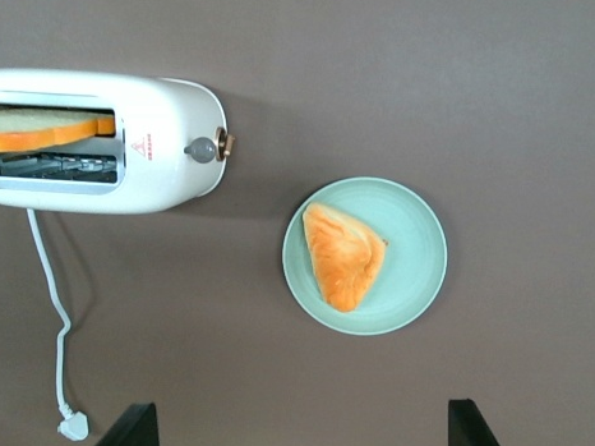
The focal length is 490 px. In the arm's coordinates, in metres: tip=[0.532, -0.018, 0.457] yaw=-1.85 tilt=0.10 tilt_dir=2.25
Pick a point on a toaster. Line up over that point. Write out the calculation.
Toaster: pixel (169, 164)
Where the gripper would land: (354, 192)
Error right in the picture ≈ -0.162 m
Error up in the picture ≈ 0.050 m
Picture right, in the arm's axes = (cos(yaw), sin(yaw)) = (cos(-1.85), sin(-1.85)) = (-0.276, -0.961)
Picture up, in the arm's axes = (-sin(yaw), cos(yaw)) = (0.961, -0.276)
Move = error right × picture right + error up × picture up = -0.162 × (-0.276, -0.961) + 0.050 × (0.961, -0.276) = (0.093, 0.142) m
New position = tip + move = (0.532, -0.018) + (0.093, 0.142) = (0.625, 0.124) m
Distance to move = √(0.093² + 0.142²) = 0.170 m
Lined up before the move (within 0.02 m)? 0.170 ≥ 0.02, so no
